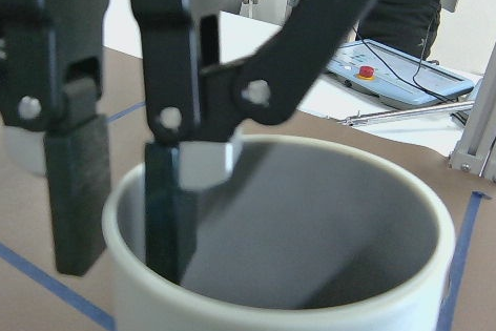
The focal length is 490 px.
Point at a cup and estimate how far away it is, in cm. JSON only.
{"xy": [319, 264], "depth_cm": 15.7}
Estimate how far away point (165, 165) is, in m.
0.113
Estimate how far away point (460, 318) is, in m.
0.363
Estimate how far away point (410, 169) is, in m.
0.547
